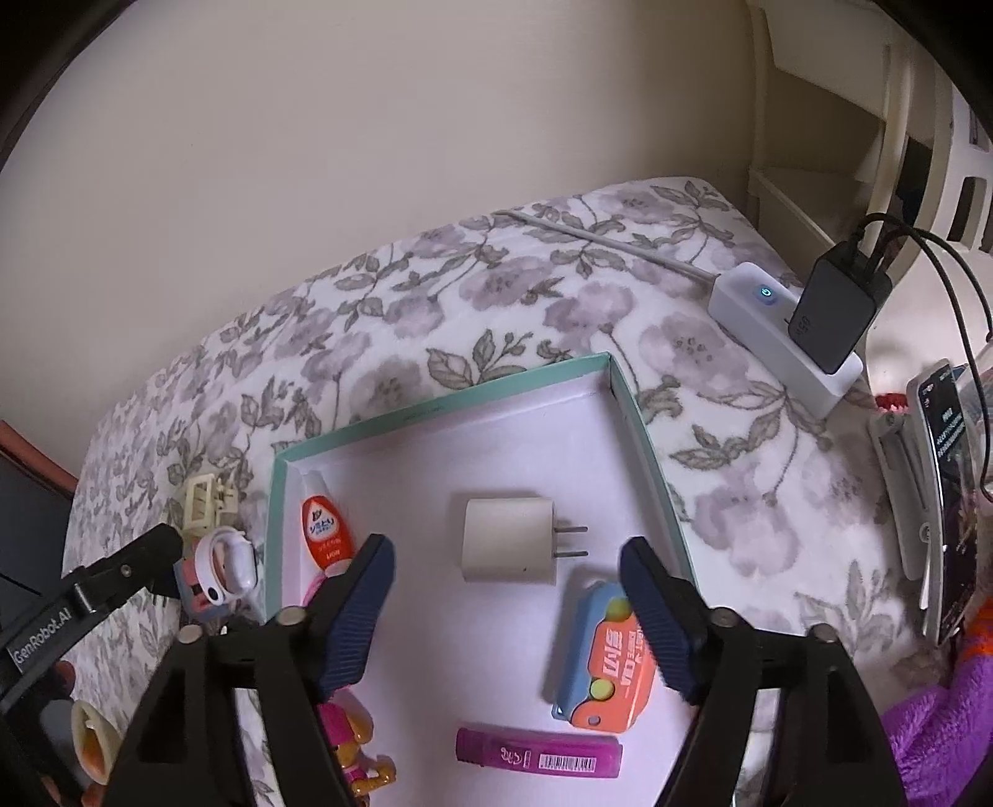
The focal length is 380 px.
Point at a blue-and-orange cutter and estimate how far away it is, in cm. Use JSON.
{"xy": [612, 658], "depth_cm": 13.8}
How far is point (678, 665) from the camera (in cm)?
6.5
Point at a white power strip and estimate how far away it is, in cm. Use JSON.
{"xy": [764, 329], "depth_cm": 19.0}
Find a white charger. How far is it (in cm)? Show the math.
Location: (506, 537)
Edges: (522, 583), (525, 497)
Apparent size = sqrt((525 - 522)^2 + (583 - 497)^2) = 86 px
Actual size ≈ 4.0 cm
Distance = focal length * actual size / apparent size = 380 * 4.0 / 86 = 17.7 cm
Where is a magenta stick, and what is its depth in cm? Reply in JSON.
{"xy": [537, 755], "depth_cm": 13.1}
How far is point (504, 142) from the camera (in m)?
0.306
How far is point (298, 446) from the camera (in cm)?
22.8
